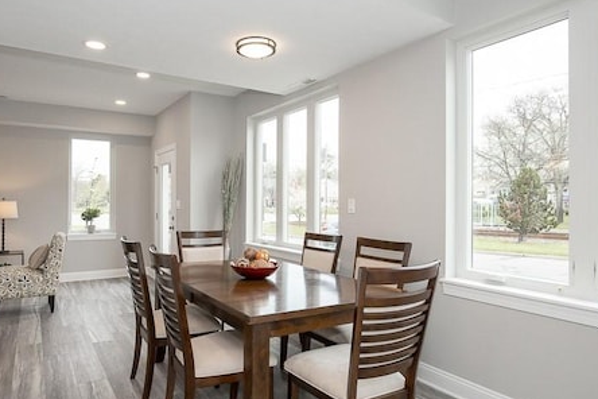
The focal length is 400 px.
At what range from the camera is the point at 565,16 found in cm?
242

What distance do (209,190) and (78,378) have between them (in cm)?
296

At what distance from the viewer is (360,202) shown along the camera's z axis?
11.7ft

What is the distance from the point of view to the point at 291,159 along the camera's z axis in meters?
4.70

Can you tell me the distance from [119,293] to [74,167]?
2.34m

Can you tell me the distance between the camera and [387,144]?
3.32 meters

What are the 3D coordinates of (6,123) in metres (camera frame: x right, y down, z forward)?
(-4.25, -1.11, 5.46)

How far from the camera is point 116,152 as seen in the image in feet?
21.8

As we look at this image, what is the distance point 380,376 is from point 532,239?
143cm

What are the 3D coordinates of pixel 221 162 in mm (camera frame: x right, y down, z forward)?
(-1076, -506, 5422)

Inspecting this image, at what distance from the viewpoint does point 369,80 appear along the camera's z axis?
349 centimetres

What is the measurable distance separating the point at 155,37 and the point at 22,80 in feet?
9.55

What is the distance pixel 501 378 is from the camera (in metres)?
2.53

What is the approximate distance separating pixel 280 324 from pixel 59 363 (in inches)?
90.5

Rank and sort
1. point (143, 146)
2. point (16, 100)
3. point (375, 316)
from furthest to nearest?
point (143, 146), point (16, 100), point (375, 316)

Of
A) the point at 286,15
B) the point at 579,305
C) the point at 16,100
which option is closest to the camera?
the point at 579,305

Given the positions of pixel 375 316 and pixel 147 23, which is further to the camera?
pixel 147 23

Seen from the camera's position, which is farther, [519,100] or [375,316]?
[519,100]

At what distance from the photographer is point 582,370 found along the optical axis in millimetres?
2205

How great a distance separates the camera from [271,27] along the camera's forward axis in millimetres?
2792

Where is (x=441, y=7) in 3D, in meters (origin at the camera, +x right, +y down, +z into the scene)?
(0.93, -1.27, 2.79)

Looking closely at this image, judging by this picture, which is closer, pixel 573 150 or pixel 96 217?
pixel 573 150

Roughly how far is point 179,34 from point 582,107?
253 cm
